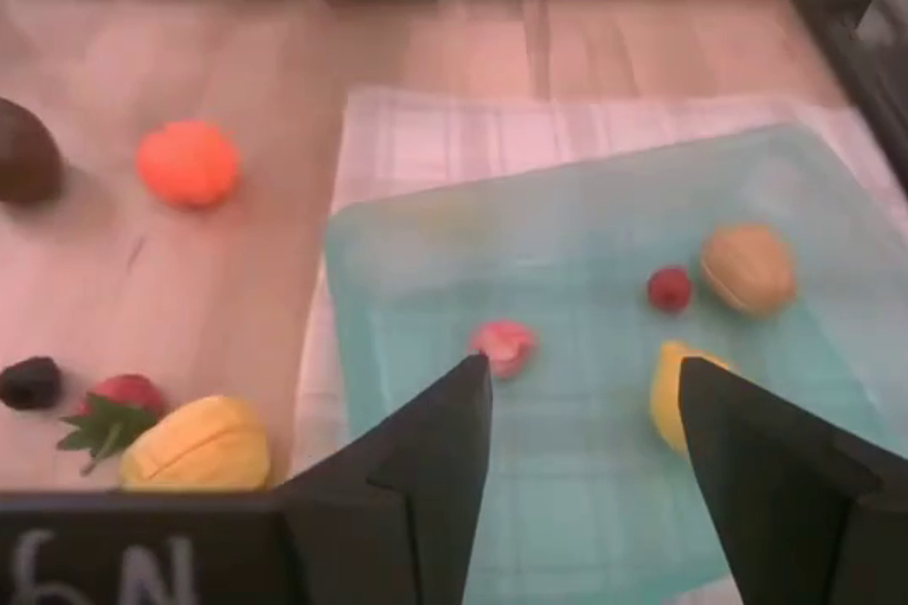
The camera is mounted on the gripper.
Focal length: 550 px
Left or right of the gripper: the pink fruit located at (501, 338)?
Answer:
left
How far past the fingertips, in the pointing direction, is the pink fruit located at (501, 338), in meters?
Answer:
0.146
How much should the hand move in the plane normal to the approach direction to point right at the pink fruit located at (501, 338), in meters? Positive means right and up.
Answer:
[-0.022, -0.057]
